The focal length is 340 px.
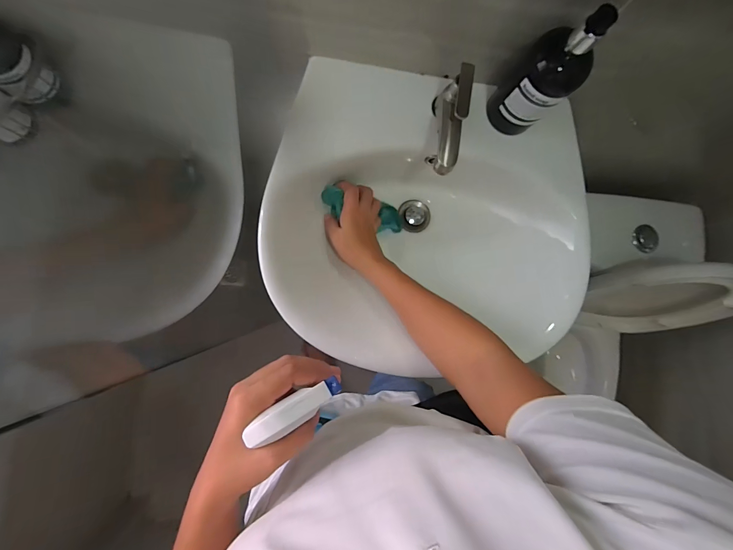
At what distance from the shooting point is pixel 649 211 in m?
0.79

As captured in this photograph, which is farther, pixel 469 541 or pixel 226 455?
pixel 226 455

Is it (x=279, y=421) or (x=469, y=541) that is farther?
(x=279, y=421)

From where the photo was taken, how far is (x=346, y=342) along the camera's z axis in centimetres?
51.3

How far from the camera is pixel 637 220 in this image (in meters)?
0.79

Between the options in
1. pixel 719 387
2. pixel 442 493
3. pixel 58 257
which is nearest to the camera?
pixel 442 493

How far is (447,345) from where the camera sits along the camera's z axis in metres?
0.39

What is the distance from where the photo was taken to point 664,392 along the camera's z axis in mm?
1375

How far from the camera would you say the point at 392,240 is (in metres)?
0.63

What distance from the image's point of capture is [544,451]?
244mm

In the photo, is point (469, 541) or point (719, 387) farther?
point (719, 387)

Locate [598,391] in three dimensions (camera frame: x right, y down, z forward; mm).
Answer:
(720, 360, 1043)

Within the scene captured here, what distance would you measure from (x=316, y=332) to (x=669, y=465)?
0.40 m

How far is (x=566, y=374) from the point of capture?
110.2cm

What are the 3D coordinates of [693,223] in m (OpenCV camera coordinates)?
(0.767, -0.121, 0.789)

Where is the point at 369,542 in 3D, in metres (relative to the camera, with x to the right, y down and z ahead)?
(0.002, 0.163, 0.205)

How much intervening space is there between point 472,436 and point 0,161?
855 mm

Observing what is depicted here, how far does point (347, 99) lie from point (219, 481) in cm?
49.8

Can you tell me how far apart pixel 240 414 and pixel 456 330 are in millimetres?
242

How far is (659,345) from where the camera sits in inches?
53.34

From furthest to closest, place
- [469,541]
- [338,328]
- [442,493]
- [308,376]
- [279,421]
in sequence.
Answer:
[338,328], [308,376], [279,421], [442,493], [469,541]

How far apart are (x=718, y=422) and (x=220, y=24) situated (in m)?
1.90

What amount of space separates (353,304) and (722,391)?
1.51m
